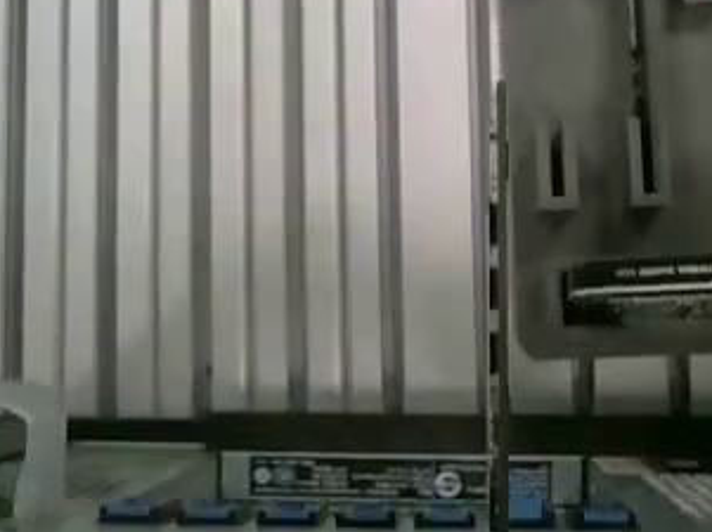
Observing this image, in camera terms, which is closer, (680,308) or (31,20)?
(680,308)

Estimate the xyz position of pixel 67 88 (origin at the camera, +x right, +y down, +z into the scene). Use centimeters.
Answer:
(-12.4, -7.7, 41.3)

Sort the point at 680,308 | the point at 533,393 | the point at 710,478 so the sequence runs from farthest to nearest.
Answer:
the point at 533,393
the point at 680,308
the point at 710,478

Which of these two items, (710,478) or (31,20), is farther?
(31,20)

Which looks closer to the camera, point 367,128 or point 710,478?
point 710,478

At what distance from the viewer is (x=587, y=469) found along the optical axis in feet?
1.155

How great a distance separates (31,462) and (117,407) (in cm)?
14.1

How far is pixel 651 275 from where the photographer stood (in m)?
0.304

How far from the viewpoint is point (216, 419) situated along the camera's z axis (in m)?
0.384

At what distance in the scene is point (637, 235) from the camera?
37.6 centimetres

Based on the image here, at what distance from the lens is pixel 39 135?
0.410m

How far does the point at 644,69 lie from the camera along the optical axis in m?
0.367

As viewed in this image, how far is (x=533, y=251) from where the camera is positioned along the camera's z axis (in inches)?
14.91

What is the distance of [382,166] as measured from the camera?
1.310ft

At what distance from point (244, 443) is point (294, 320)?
0.054 metres

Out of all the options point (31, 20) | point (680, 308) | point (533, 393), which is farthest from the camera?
point (31, 20)

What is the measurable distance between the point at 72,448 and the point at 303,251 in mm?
120

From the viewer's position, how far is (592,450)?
369 millimetres

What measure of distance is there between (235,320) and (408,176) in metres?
0.094

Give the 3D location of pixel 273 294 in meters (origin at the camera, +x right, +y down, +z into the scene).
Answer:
(-0.034, 0.012, 0.396)

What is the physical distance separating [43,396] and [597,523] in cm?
15.3

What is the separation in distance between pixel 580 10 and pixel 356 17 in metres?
0.096

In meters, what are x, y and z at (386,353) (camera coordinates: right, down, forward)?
(0.013, 0.036, 0.390)
